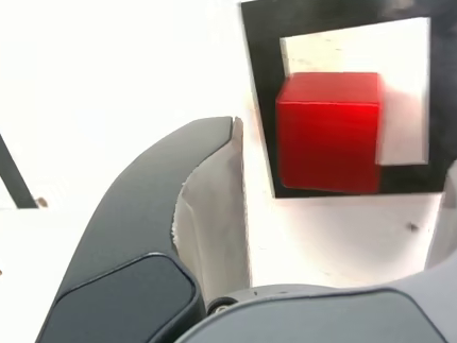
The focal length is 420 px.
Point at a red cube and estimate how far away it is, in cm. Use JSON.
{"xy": [329, 113], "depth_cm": 15.8}
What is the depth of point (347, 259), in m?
0.244
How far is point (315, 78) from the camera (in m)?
0.187
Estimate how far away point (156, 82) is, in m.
0.219
